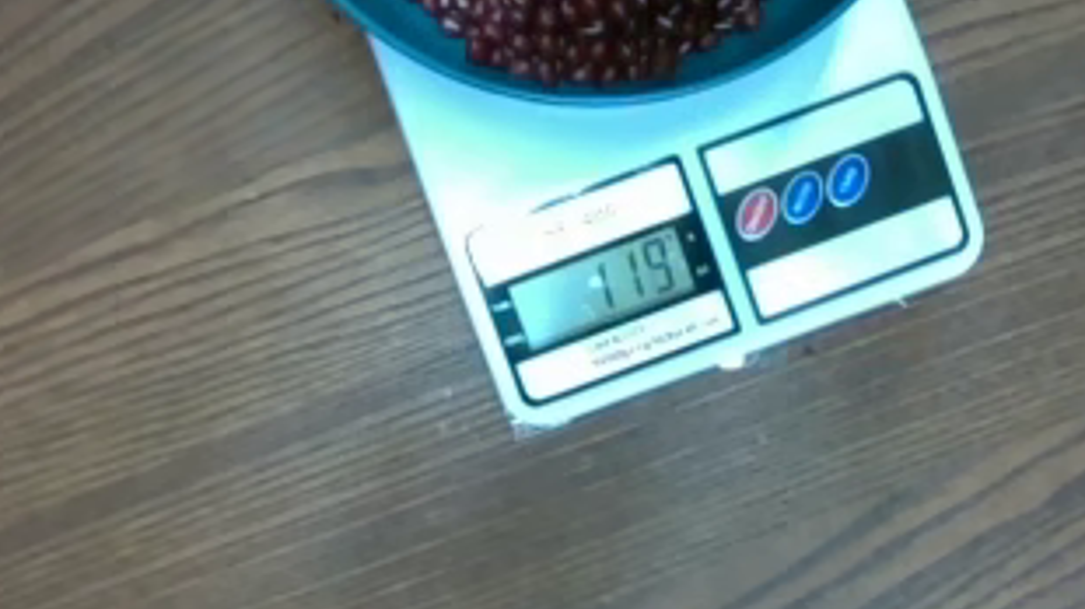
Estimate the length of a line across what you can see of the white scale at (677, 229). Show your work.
Real size ≈ 15.2 cm
Opposite edges: (444, 241), (932, 78)
Apparent size = √((932 - 444)² + (241 - 78)²) = 515 px
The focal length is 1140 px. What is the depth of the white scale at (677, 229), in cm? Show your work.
Distance = focal length · real size / apparent size = 1140 · 15.2 / 515 = 33.6 cm
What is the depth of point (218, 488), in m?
0.35
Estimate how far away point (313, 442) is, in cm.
35.5
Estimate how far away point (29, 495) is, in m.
0.35
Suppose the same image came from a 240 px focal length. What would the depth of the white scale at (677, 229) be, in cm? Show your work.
Distance = focal length · real size / apparent size = 240 · 15.2 / 515 = 7.1 cm
